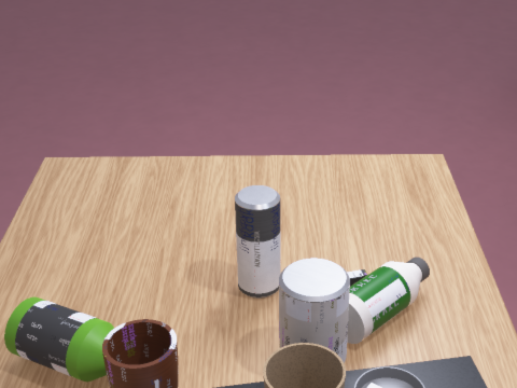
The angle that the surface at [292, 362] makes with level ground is 87 deg.
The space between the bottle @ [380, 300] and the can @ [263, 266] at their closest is 9 centimeters.
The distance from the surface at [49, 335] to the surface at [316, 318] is 28 centimeters.
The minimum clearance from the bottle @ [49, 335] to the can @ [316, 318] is 15 centimeters.
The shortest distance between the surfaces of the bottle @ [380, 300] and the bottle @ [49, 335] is 22 centimeters.
